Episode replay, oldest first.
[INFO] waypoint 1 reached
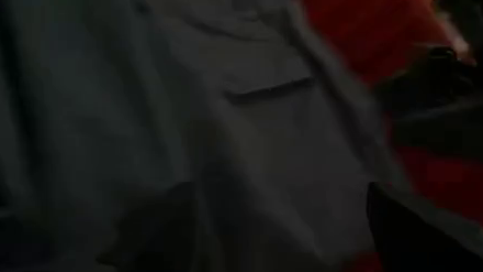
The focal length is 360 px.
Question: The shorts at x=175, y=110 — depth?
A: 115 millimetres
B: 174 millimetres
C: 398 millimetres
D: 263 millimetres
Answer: B

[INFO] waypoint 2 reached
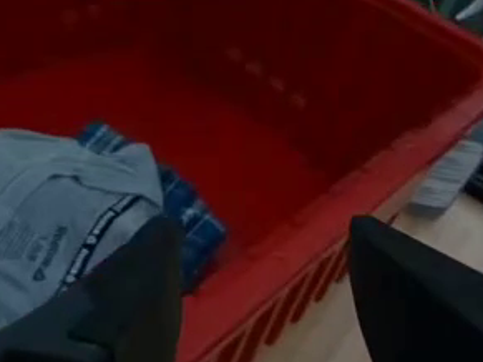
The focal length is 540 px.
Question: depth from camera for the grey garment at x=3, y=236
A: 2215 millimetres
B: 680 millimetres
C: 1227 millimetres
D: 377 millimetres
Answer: D

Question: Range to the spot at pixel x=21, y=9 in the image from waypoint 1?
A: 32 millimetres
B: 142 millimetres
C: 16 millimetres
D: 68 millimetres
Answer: B

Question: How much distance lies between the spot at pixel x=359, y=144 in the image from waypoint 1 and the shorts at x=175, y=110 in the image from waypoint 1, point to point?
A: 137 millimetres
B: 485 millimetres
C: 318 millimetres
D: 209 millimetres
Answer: A

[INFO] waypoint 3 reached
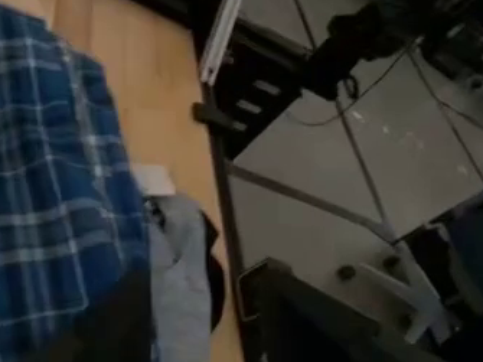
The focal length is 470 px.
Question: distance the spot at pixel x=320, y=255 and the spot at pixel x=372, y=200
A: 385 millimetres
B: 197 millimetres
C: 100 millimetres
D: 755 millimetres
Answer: D

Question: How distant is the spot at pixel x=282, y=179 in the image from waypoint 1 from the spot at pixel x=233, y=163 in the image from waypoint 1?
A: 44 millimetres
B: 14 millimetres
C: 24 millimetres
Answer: A

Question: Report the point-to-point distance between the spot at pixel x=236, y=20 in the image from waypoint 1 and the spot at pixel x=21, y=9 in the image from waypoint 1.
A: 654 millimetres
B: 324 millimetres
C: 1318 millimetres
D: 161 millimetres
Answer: D

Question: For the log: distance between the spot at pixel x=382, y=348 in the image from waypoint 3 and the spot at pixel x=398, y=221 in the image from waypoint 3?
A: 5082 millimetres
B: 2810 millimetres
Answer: B

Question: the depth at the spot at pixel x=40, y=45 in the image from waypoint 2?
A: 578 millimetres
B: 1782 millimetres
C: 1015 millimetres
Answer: A

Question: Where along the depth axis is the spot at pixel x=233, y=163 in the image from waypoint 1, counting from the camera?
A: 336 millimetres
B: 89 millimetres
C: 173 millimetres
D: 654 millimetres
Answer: C

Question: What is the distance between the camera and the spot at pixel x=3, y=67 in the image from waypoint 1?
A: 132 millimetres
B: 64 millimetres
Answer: A

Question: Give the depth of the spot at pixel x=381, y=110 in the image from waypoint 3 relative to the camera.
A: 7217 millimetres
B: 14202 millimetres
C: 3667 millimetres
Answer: C

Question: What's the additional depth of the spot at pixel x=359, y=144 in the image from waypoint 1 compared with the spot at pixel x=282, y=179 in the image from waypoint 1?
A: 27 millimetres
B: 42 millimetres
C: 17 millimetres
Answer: B

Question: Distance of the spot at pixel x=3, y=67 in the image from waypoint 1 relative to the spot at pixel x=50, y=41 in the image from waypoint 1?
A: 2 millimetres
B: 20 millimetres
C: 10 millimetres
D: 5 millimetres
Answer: B

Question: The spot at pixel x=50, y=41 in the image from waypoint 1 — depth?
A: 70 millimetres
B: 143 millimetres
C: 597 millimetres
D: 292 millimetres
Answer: B

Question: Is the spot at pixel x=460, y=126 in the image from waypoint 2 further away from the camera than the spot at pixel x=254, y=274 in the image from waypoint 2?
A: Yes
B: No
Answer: A

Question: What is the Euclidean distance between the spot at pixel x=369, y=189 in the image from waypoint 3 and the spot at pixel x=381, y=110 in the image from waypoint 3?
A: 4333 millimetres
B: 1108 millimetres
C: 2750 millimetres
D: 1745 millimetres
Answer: B

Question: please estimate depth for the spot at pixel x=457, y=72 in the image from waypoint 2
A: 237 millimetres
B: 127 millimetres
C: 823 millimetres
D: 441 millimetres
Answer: D

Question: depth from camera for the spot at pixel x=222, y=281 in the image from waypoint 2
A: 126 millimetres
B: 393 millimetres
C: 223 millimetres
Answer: C

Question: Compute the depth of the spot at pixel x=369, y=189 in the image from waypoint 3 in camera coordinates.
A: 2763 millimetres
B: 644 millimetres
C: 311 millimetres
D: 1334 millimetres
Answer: A

